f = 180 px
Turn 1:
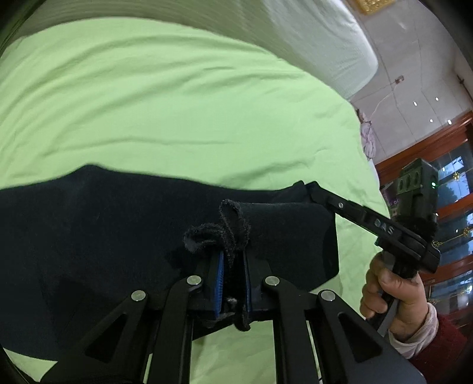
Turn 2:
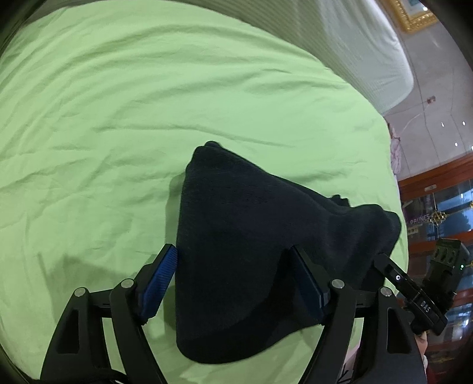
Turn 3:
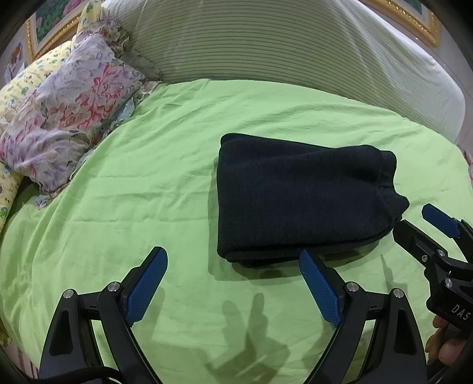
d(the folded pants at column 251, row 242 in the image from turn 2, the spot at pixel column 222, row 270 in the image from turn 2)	0.027 meters.
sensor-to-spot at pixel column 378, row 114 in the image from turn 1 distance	1.340 meters.
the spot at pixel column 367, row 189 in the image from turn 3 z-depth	0.183 meters.
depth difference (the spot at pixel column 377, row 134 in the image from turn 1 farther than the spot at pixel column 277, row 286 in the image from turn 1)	1.403 meters.
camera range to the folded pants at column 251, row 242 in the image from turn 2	0.122 meters.
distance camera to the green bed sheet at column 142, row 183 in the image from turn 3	0.248 meters.
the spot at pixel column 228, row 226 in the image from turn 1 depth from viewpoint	0.107 meters.
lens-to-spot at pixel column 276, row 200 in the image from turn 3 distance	0.171 meters.
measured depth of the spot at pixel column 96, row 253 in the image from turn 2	0.115 meters.
